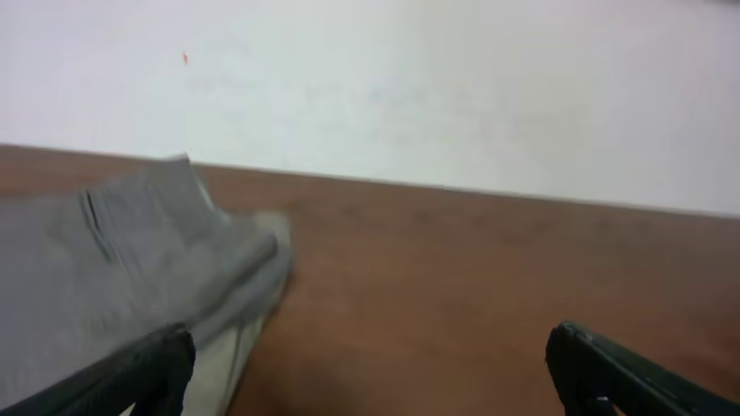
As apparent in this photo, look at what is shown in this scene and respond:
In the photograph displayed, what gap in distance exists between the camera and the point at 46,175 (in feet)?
1.692

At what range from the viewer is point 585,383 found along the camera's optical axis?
0.081 m

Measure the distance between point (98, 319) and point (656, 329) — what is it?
587 mm

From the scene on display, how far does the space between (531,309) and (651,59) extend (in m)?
0.457

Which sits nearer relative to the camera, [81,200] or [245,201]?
[81,200]

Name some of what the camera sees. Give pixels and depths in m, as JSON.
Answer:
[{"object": "plain white wall", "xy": [464, 80], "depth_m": 0.579}]

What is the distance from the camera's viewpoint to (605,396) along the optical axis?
0.251 feet

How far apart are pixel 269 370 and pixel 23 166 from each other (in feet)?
1.584

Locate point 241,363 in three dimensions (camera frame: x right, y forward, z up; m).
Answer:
(-0.116, 0.327, -0.136)

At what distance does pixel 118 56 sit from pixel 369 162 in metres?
0.390

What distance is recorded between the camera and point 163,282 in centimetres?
27.7

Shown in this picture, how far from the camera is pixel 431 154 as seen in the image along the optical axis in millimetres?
643

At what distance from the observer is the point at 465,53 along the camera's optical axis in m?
0.557

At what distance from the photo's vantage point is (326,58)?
541 mm

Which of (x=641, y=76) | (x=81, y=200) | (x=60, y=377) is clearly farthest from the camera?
(x=641, y=76)

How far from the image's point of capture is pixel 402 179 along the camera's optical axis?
26.19 inches

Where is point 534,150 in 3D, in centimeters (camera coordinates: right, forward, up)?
(28.4, 65.9, 10.2)

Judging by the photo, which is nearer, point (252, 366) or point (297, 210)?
point (252, 366)
